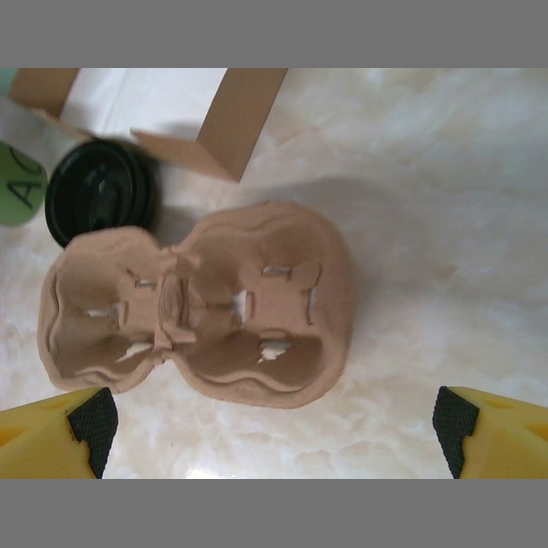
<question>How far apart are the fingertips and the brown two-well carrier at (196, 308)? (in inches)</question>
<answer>I estimate 4.9 in.</answer>
